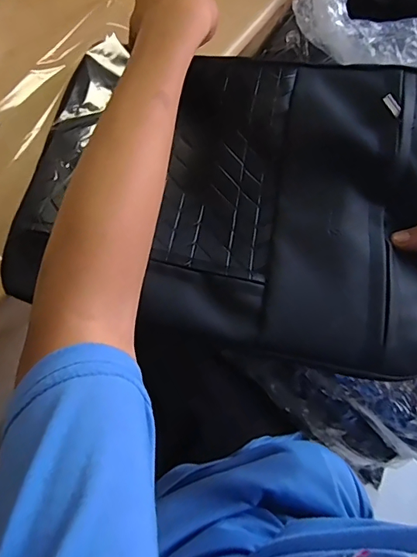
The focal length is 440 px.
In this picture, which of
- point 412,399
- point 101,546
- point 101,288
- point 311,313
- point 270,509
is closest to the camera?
point 101,546

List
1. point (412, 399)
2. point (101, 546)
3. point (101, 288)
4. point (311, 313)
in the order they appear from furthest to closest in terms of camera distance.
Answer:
point (412, 399) → point (311, 313) → point (101, 288) → point (101, 546)

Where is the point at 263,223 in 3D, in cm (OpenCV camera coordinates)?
(4.7, -4.9, 37.7)

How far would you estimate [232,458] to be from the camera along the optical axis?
49.7cm

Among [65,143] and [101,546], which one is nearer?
[101,546]

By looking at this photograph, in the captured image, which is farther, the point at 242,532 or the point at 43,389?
the point at 242,532

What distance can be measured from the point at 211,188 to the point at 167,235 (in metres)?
0.06

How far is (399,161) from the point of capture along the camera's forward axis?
14.33 inches

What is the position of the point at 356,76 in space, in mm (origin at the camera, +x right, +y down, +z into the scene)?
(134, -183, 383)

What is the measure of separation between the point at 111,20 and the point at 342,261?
35.9 centimetres

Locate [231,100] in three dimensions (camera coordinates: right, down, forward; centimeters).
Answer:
(2.1, -16.6, 38.9)

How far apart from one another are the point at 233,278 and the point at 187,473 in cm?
23.8

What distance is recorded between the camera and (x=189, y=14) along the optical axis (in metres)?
0.29

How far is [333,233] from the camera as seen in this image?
14.67 inches

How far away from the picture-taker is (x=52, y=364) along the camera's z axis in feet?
0.71

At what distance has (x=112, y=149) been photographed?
25.9 centimetres

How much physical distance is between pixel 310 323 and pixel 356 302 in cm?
4.0

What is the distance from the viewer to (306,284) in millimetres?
361

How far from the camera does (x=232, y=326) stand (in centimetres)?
35.0

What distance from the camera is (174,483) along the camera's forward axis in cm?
48.1

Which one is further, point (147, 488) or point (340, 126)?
point (340, 126)

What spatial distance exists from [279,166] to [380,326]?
0.15 metres

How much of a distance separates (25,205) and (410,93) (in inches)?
13.79
